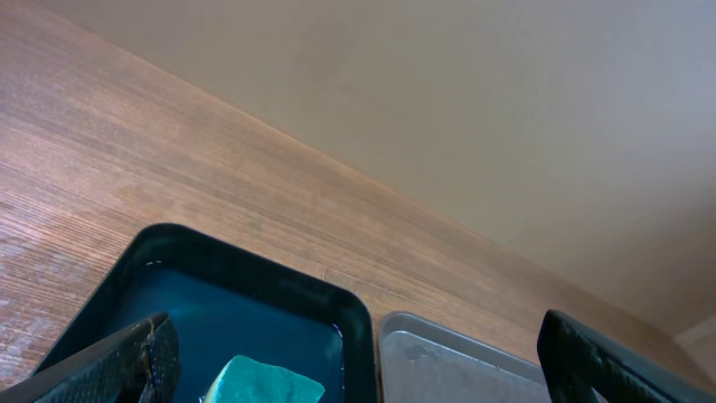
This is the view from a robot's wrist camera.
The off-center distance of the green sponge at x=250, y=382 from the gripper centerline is 6.3 centimeters to the left.
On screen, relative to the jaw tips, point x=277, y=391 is lower.
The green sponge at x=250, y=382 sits 21.3 centimeters from the camera.
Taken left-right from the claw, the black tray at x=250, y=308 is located 8.7 centimeters to the left.
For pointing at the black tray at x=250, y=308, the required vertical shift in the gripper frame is down.
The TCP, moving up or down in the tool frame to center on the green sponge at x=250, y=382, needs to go 11.7 centimeters down.
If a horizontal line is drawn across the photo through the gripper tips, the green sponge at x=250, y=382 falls below it.
